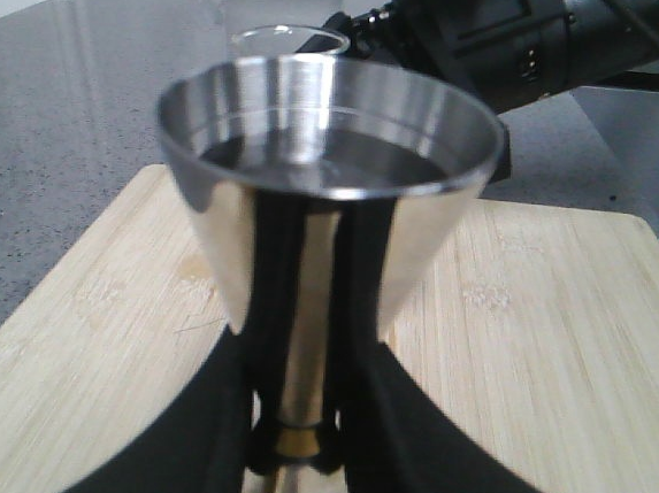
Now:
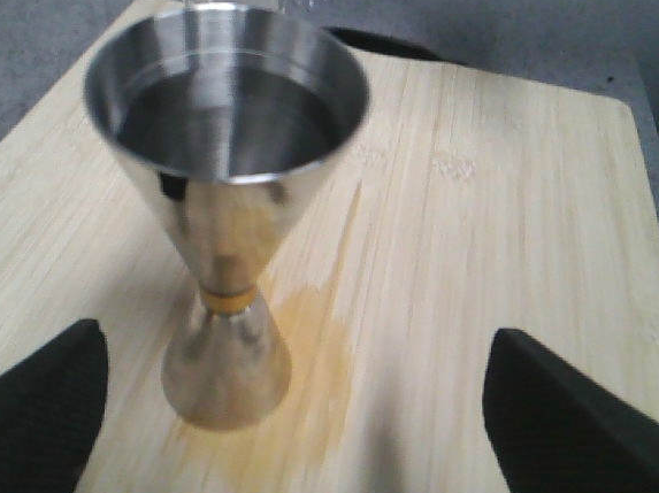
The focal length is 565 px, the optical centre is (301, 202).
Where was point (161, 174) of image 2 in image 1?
moved
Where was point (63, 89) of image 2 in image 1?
[71, 261]
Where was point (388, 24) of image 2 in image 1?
hidden
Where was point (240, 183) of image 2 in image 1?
moved
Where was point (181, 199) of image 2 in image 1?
moved
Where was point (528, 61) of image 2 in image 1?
[528, 189]
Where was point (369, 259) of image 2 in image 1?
hidden
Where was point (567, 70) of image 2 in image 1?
[569, 193]
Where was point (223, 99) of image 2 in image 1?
moved
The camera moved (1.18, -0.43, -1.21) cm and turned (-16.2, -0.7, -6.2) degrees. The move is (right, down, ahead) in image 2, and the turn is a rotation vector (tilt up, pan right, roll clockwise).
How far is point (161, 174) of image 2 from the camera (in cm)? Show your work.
In image 1: it moved, so can't triangulate
Estimated depth ≈ 8.3 cm
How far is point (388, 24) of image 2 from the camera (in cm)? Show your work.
In image 1: hidden, so can't triangulate
Estimated depth ≈ 36.7 cm
